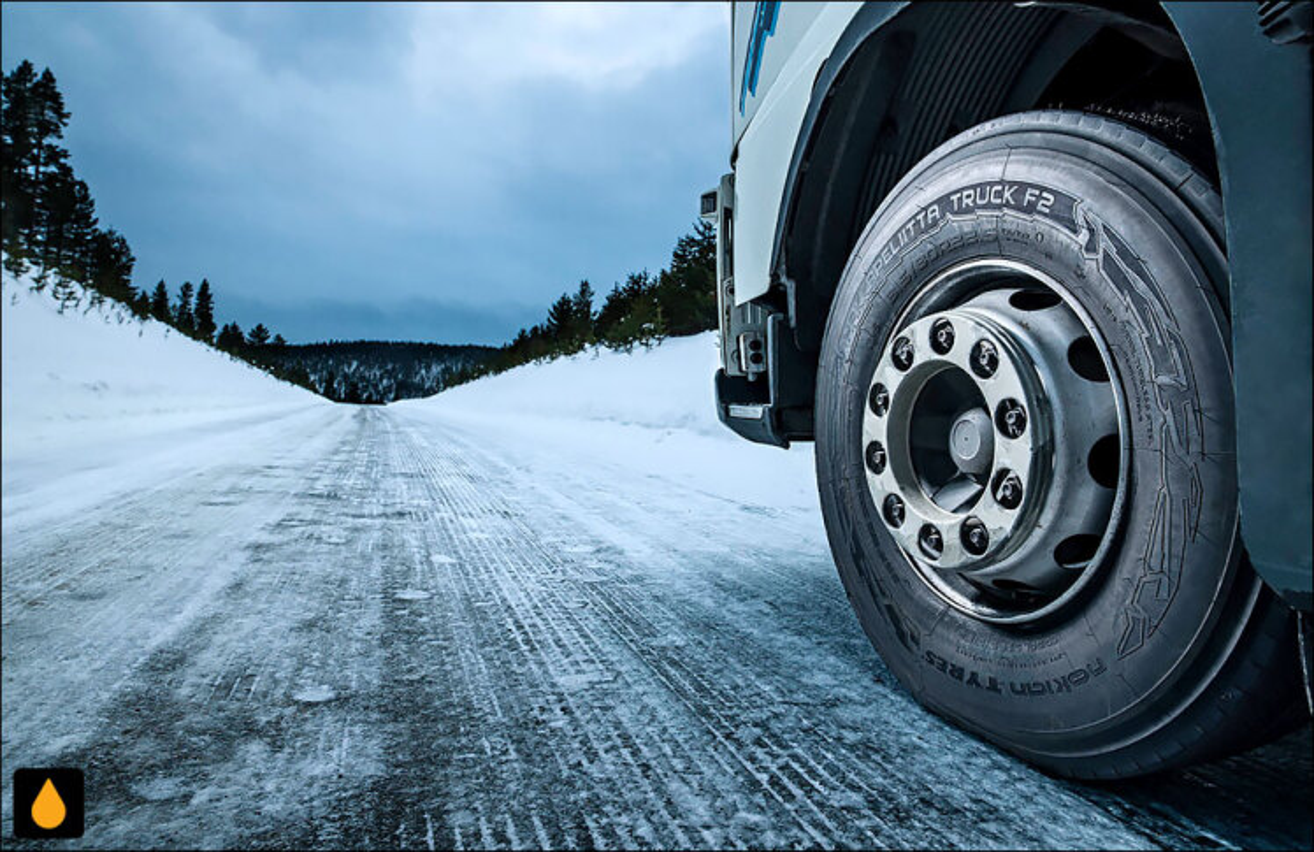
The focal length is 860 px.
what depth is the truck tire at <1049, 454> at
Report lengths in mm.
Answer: 1322 millimetres or so.
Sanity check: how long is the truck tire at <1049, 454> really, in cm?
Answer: About 102 centimetres.
